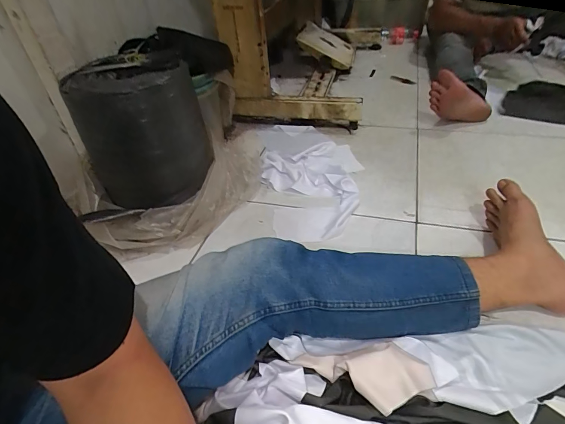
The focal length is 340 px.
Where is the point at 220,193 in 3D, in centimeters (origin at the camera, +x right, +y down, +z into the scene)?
(-13.2, -3.9, 72.1)

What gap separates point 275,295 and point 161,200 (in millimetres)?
383

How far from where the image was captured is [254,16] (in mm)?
958

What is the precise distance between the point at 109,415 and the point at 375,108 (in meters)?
0.876

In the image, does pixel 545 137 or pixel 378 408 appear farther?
pixel 545 137

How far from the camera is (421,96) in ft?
3.513

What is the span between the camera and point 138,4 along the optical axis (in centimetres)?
85.2

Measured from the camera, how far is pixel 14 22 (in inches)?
22.83

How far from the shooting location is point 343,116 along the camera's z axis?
2.998 feet

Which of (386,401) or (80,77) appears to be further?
(80,77)

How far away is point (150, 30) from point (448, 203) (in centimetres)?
85.7

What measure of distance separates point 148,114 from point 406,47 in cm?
117.9

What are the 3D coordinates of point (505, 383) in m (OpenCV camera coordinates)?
(0.272, 0.209, 0.415)

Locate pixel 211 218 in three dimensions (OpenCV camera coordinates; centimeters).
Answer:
(-14.3, 1.3, 68.4)

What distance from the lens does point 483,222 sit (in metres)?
0.626

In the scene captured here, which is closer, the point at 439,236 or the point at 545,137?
the point at 439,236

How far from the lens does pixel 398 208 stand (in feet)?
2.252

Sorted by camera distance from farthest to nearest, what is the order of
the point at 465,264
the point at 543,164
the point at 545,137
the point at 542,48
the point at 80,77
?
the point at 542,48 → the point at 545,137 → the point at 543,164 → the point at 80,77 → the point at 465,264

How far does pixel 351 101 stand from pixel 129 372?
0.810 meters

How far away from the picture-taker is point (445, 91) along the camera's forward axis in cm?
83.1

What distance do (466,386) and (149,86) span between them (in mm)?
645

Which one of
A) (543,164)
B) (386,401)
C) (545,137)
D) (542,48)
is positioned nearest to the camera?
(386,401)

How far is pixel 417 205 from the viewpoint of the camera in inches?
27.03
